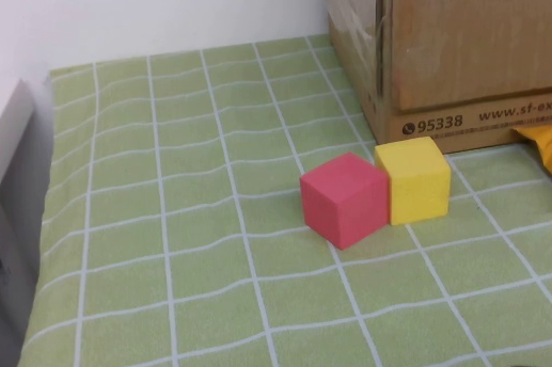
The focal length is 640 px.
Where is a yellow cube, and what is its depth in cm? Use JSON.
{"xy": [419, 170], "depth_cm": 36.5}
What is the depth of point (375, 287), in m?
0.35
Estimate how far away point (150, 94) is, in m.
0.54
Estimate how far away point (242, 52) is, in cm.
58.6
